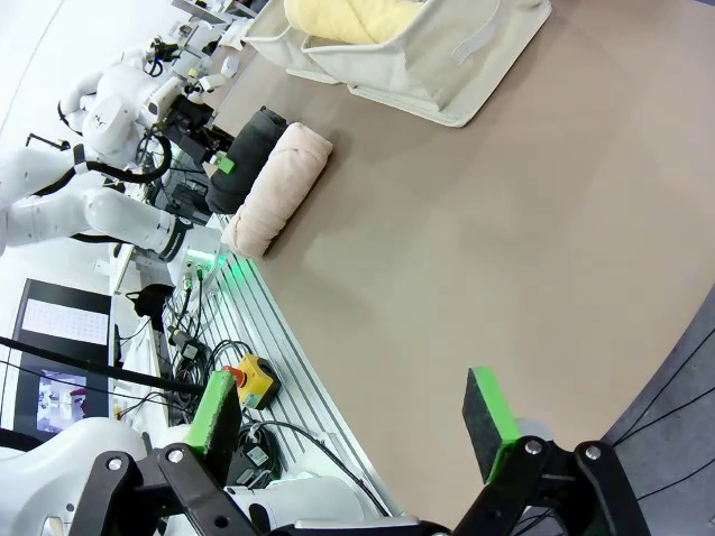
From the camera's point of view, is the point at (555, 432) more than 13 centimetres away? (Y/N) -> Y.
Where along the depth axis is the point at (216, 130), counting from the camera? -> 71.3 centimetres, roughly.
I wonder if the point at (588, 262) is further away from the camera than the point at (88, 338). (Y/N) -> N.
What distance separates the point at (630, 90) from the camera? -> Close to 29.9 centimetres.
Guess how far the point at (133, 349) is from the lens. -> I'd say 130.7 centimetres.
how far away is the point at (630, 90) from the point at (133, 349) -> It comes to 154.1 centimetres.
